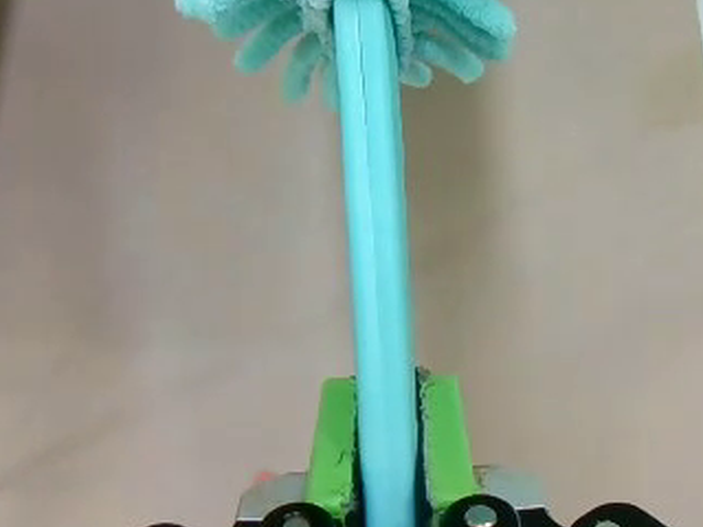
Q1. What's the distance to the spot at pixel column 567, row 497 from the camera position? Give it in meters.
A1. 0.365 m.

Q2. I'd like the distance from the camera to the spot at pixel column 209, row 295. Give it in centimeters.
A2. 40.0 cm.

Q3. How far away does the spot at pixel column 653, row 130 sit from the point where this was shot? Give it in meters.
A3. 0.392 m.

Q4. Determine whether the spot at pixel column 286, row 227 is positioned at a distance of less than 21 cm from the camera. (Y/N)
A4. N.

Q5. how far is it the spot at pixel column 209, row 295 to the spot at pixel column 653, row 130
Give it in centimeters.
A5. 24.5 cm.

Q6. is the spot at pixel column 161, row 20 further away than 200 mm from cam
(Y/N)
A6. Y.

